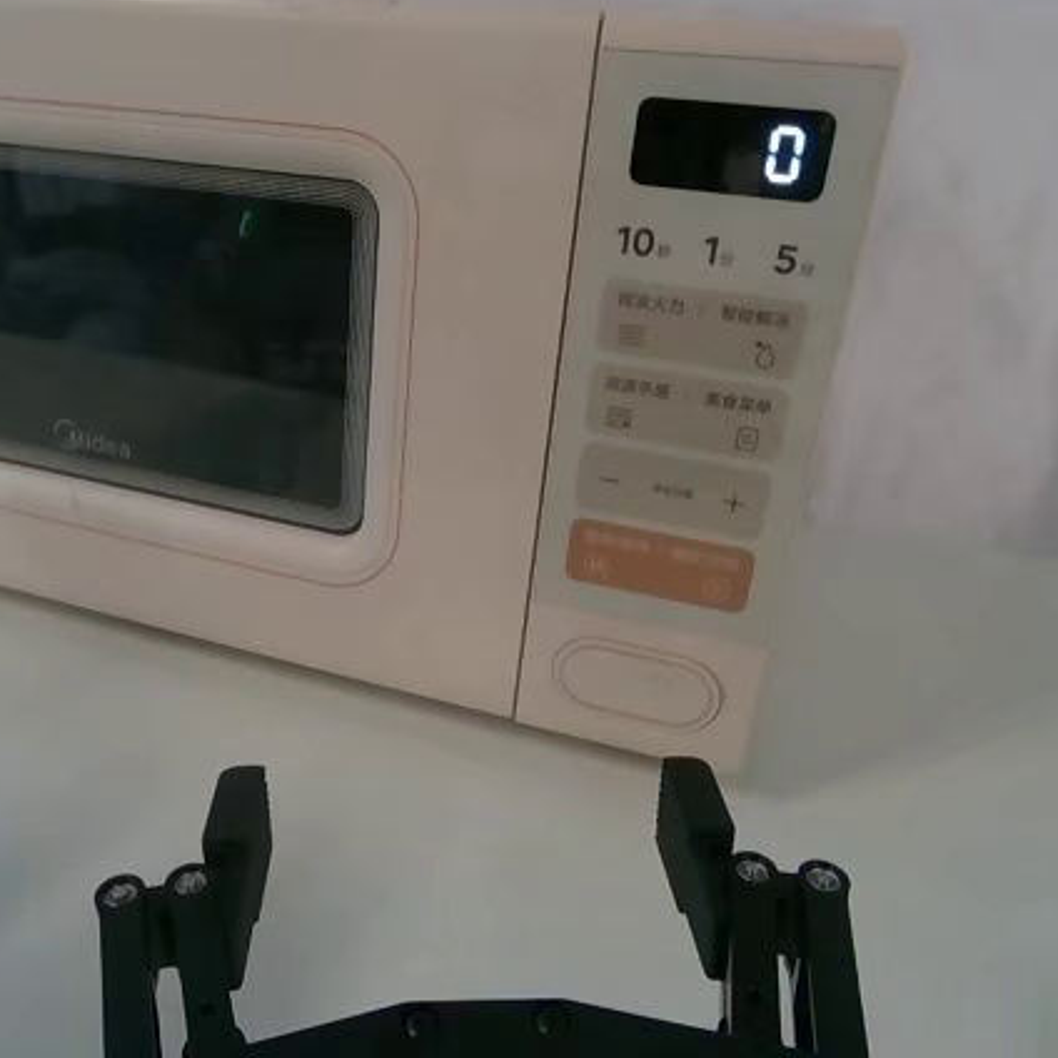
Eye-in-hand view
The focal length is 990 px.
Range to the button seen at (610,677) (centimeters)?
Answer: The camera is 33.9 cm from the button seen at (610,677).
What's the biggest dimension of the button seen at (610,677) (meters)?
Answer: About 0.055 m.
